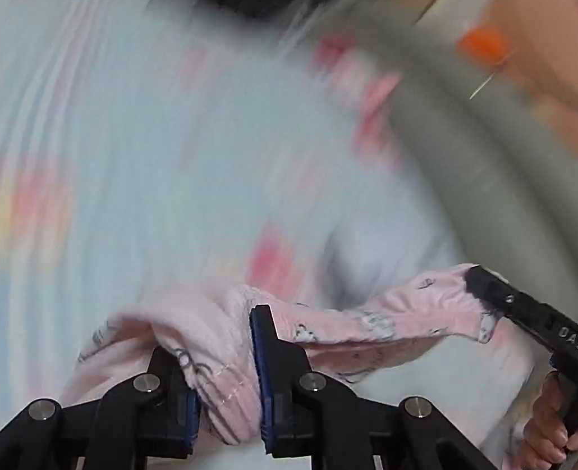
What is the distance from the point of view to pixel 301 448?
0.224 ft

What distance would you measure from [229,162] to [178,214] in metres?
0.193

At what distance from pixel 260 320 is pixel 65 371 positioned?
204mm

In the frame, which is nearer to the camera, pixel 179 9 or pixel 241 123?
pixel 241 123

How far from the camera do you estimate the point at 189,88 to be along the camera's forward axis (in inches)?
26.18

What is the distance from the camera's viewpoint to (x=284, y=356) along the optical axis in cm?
9.3

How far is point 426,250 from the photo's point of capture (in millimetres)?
759

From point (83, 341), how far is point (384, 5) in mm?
1546

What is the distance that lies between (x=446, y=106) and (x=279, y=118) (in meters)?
0.594

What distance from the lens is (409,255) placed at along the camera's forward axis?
55.5cm

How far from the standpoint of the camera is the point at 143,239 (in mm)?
347

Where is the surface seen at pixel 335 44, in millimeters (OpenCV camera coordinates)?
(191, -665, 1087)

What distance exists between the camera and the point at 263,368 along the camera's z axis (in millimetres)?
88

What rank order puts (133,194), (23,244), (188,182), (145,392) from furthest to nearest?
(188,182)
(133,194)
(23,244)
(145,392)

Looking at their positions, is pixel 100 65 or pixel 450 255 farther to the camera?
pixel 450 255

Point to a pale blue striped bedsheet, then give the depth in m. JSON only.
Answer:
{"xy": [77, 169], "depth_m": 0.347}

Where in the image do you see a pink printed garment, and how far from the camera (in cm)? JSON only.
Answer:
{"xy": [229, 360], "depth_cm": 9.0}

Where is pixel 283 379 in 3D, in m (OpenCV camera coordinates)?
(0.000, 0.037, 0.084)

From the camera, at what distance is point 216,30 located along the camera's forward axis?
3.379ft
